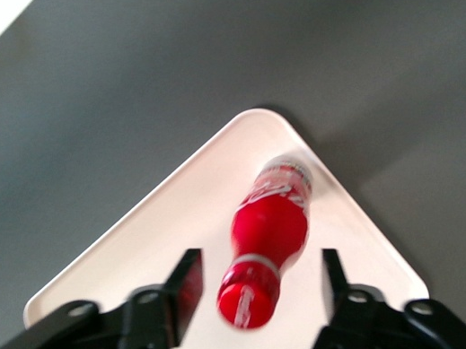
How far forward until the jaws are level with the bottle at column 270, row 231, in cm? 3.3 cm
